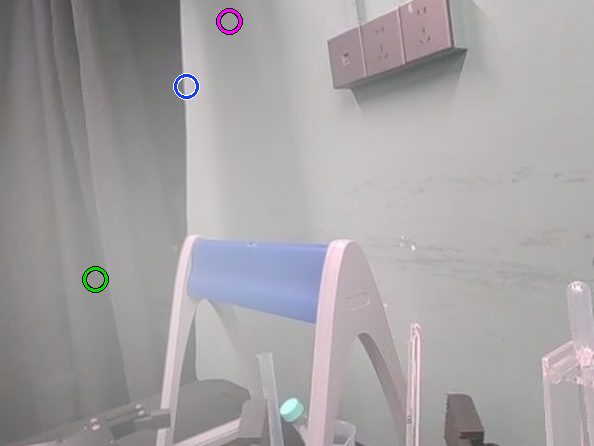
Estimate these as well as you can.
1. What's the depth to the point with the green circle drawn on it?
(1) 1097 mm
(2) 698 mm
1
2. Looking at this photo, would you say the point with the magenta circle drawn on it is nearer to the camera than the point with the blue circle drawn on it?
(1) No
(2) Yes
2
